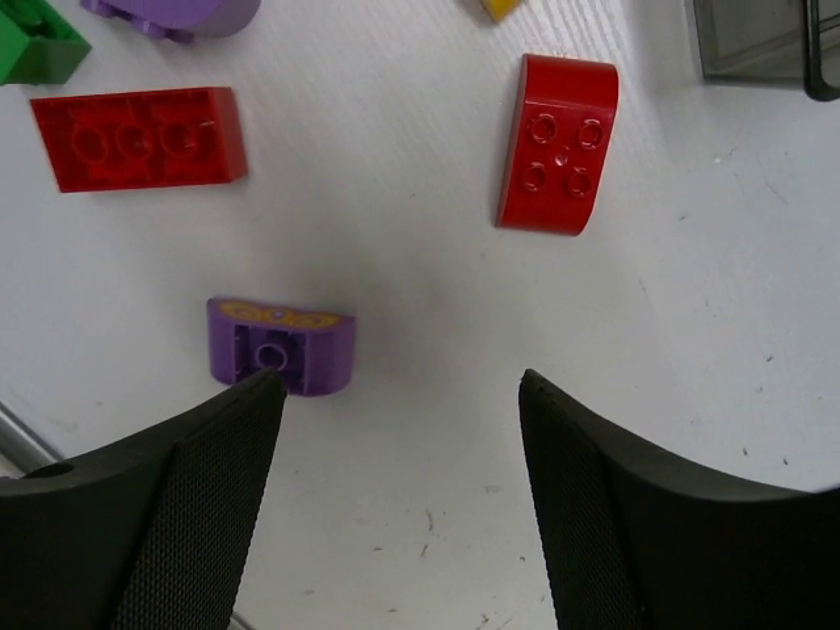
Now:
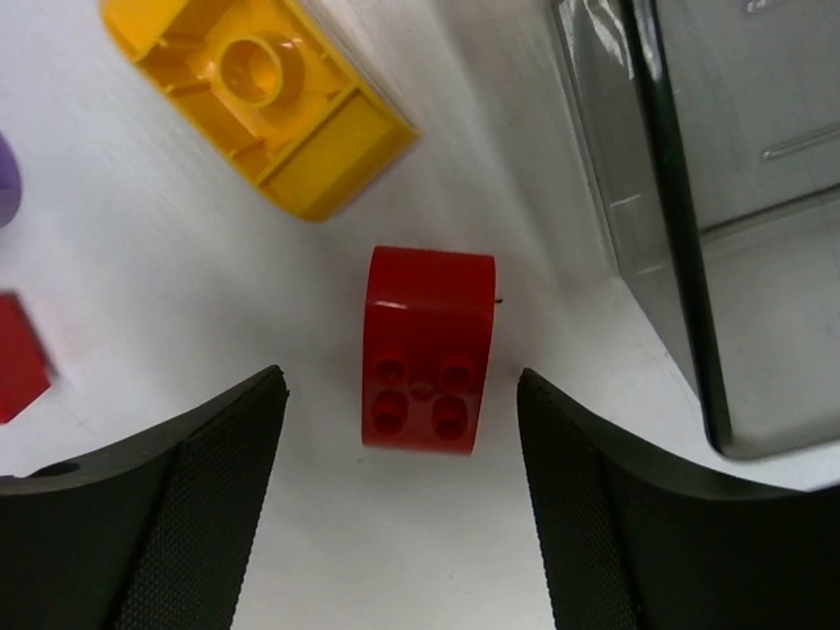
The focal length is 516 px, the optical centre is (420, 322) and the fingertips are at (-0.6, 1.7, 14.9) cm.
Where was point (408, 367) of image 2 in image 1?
[549, 143]
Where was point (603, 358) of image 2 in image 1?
[682, 158]
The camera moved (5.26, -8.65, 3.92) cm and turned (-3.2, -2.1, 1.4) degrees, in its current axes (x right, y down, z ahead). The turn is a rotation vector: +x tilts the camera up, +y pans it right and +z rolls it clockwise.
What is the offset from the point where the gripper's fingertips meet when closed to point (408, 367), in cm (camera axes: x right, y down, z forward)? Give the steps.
Match in image 1: (549, 143)
Lens distortion: small
Corrected for the turn = (549, 143) rotated by (3.2, 2.1, -1.4) degrees = (567, 105)
Shift in y = 105 - 367 = -262 px
Pixels from centre = 105 - 322 = -217 px
Depth = (focal length × move down - pixels from centre × move ahead) / shift = (516 × (-8.65) - (-217) × 3.92) / (-262) = (-4463.4 - (-850.64)) / (-262) = -3612.76 / (-262) = 13.8 cm
Right of the camera = (x - centre x) × depth / focal length = (408 - 420) × 13.8 / 516 = -0.3 cm
Down from the camera = (y - centre y) × depth / focal length = (367 - 322) × 13.8 / 516 = 1.2 cm
Offset = (right, down, depth) - fingertips = (-0.3, 1.2, 13.8) - (-0.6, 1.7, 14.9) = (0.3, -0.5, -1.1) cm
Would closing now pinch that exact spot? maybe
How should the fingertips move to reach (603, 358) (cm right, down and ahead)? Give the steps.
Match in image 1: (682, 158)
Lens distortion: small
Corrected for the turn = (682, 158) rotated by (3.2, 2.1, -1.4) degrees = (707, 115)
Shift in y = 115 - 358 = -243 px
Pixels from centre = 115 - 322 = -207 px
Depth = (focal length × move down - pixels from centre × move ahead) / shift = (516 × (-8.65) - (-207) × 3.92) / (-243) = (-4463.4 - (-811.44)) / (-243) = -3651.96 / (-243) = 15.0 cm
Right of the camera = (x - centre x) × depth / focal length = (603 - 420) × 15.0 / 516 = 5.3 cm
Down from the camera = (y - centre y) × depth / focal length = (358 - 322) × 15.0 / 516 = 1.0 cm
Offset = (right, down, depth) - fingertips = (5.3, 1.0, 15.0) - (-0.6, 1.7, 14.9) = (5.9, -0.7, 0.1) cm
Would closing now pinch that exact spot? no
